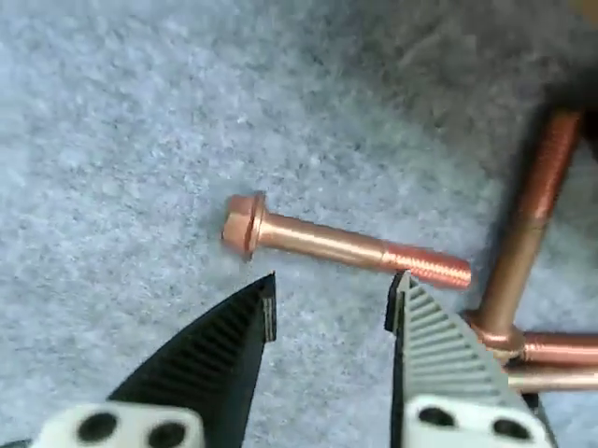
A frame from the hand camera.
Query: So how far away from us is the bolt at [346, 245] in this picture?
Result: Around 120 millimeters.
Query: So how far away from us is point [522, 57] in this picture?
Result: Around 98 millimeters.
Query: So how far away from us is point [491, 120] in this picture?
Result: Around 105 millimeters.
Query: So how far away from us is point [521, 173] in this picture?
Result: Around 111 millimeters.
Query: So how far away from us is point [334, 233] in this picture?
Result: Around 120 millimeters.
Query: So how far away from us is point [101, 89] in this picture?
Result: Around 106 millimeters.
